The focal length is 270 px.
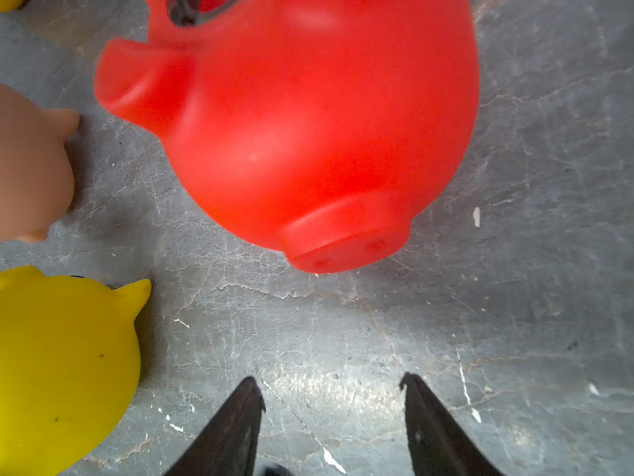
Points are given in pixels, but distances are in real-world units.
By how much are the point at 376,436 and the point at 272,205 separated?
14.0cm

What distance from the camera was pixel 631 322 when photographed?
0.336 feet

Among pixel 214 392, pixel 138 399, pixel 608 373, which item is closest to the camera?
pixel 608 373

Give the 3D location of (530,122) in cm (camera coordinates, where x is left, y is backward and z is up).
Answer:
(-9.8, -11.6, 4.9)

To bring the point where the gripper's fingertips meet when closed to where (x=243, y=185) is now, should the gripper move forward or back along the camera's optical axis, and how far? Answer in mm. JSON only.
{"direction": "back", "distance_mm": 28}

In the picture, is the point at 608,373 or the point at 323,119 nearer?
the point at 323,119

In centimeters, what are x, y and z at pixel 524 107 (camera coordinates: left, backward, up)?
(-9.6, -11.7, 5.6)

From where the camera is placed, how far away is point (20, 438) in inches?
5.51

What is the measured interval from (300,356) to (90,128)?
26.5 centimetres

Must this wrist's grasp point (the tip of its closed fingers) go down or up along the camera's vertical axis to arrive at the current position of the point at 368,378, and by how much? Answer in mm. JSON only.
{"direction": "down", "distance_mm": 22}

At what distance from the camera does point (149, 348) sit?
0.217m

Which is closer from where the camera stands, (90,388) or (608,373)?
(608,373)

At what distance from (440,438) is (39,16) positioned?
0.460 m

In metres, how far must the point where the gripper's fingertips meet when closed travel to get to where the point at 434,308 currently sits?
0.069

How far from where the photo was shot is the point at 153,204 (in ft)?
0.710

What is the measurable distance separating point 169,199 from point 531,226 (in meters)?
0.230

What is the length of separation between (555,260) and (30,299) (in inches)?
10.61

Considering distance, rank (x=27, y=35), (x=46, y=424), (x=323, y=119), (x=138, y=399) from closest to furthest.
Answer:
1. (x=323, y=119)
2. (x=46, y=424)
3. (x=138, y=399)
4. (x=27, y=35)

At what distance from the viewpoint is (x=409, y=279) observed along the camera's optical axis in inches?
5.43

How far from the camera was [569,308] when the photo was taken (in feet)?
0.363

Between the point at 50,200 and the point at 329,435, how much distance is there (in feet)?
0.878

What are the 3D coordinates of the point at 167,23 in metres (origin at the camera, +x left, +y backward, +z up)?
(0.038, -0.071, 0.052)

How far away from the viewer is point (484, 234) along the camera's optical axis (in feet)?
0.406

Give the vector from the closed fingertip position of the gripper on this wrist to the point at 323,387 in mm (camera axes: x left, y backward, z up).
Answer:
(2, -62, -32)

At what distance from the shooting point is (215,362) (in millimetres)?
191

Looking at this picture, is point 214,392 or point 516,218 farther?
point 214,392

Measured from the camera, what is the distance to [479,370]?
0.408ft
